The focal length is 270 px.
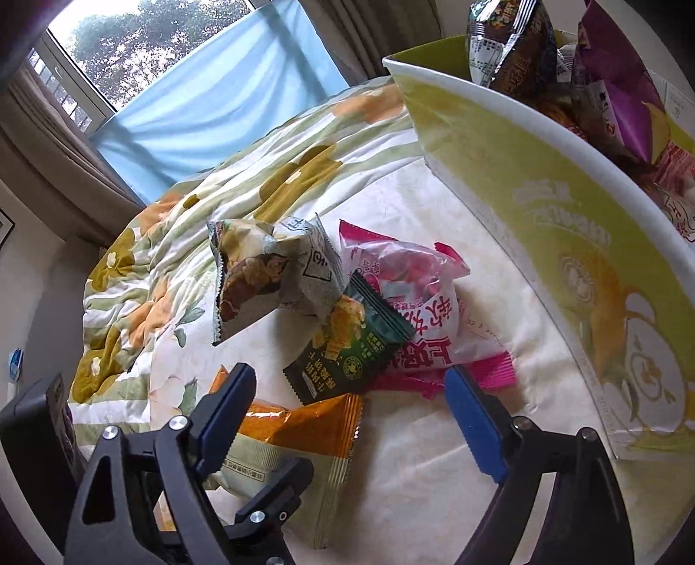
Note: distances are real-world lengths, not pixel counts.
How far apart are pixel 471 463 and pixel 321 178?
0.608 metres

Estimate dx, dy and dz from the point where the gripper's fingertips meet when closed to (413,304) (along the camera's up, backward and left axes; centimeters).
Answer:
(3.2, -1.3, -3.4)

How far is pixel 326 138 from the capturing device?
26.03 inches

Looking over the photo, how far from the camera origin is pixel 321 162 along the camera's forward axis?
2.017 feet

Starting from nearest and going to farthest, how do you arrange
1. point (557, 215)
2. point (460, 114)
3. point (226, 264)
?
point (557, 215) < point (460, 114) < point (226, 264)

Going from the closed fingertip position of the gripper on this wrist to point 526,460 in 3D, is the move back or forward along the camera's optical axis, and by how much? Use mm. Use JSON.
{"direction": "back", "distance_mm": 76}

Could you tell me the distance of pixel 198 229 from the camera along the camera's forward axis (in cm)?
71.1

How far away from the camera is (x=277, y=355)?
0.720 ft

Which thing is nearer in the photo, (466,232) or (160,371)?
(466,232)

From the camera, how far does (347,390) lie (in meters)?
0.155

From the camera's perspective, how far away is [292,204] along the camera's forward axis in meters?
0.570

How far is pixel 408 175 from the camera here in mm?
253

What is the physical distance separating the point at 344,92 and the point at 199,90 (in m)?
0.701

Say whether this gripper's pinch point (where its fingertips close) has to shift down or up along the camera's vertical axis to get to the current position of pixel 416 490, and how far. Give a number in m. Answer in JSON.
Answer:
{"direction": "down", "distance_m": 0.081}

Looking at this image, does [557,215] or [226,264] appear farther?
[226,264]

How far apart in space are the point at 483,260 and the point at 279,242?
0.141 metres

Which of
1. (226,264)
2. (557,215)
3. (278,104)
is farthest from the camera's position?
(278,104)

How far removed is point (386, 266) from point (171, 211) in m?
1.031

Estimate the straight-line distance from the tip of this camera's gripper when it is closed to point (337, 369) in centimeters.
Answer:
3.1

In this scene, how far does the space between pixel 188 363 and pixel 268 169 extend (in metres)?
0.632

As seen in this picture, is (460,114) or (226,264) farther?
(226,264)

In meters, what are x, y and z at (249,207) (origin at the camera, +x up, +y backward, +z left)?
(0.242, -0.666, 0.270)

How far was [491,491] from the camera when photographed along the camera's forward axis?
109mm

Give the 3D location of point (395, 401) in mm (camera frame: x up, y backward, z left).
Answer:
(-65, -153, -29)

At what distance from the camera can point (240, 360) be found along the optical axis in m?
0.233

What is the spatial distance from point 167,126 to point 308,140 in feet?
2.862

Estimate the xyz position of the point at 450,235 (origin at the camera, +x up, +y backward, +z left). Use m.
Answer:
(0.047, -0.196, -0.081)
